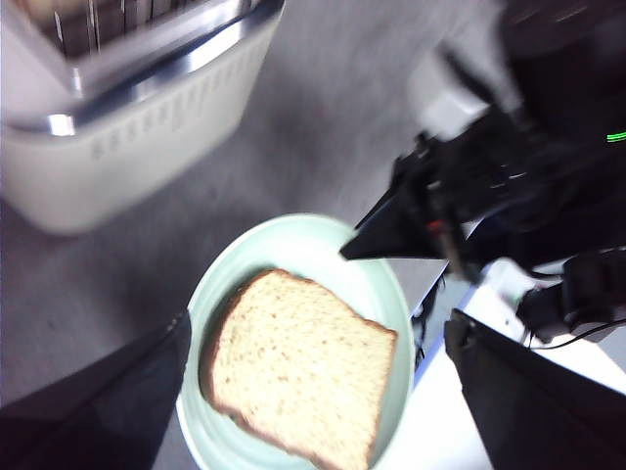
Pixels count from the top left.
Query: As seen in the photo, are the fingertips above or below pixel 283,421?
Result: In the photo, the fingertips are above pixel 283,421.
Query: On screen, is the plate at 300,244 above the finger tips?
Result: Yep.
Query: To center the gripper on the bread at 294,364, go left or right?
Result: The bread at 294,364? left.
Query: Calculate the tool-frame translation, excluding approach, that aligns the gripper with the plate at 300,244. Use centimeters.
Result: It's 1.5 centimeters to the left and 5.0 centimeters down in the gripper's frame.
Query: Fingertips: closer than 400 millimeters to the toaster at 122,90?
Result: yep
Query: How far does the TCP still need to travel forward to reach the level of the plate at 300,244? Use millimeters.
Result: 192 millimeters ahead.
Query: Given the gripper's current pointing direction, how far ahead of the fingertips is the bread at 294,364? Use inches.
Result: That'd be 4.5 inches.
